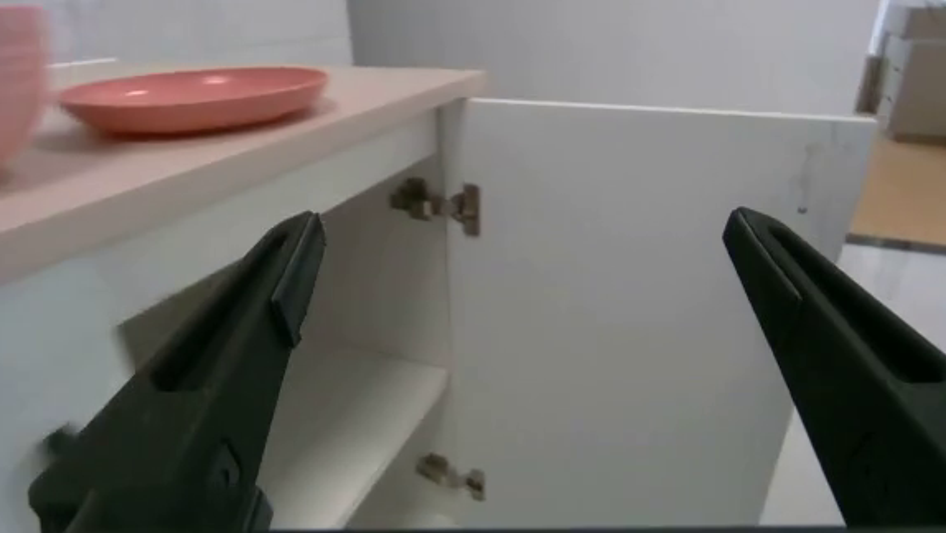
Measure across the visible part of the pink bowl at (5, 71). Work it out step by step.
Real size ~ 7.0 cm
Edges: (5, 7), (5, 160)
Apparent size = 160 - 7 = 153 px
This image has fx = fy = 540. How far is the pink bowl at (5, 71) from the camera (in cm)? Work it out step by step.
Distance from the camera = focal length * real size / apparent size = 540 * 7.0 / 153 = 24.7 cm
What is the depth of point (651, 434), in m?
0.681
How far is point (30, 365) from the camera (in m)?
0.237
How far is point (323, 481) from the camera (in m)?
0.553
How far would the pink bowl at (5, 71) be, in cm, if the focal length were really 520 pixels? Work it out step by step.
Distance from the camera = focal length * real size / apparent size = 520 * 7.0 / 153 = 23.8 cm
